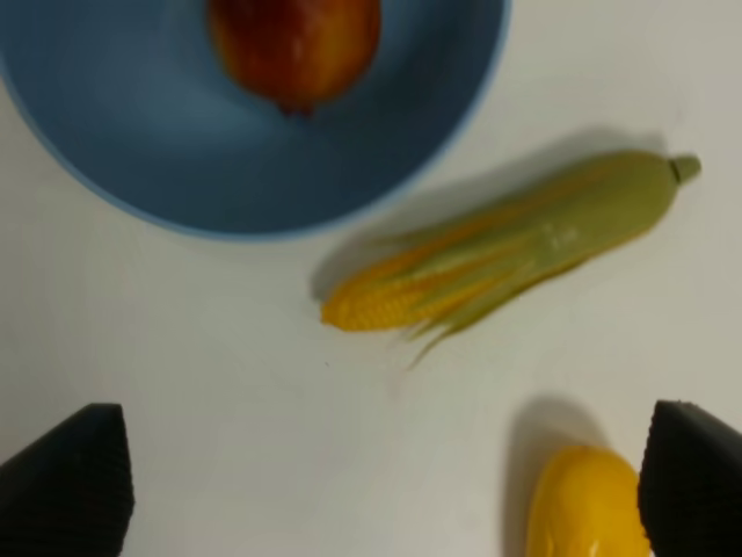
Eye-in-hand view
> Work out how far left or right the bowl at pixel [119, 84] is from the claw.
0.119 m to the left
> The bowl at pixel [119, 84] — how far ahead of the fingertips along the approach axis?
0.240 m
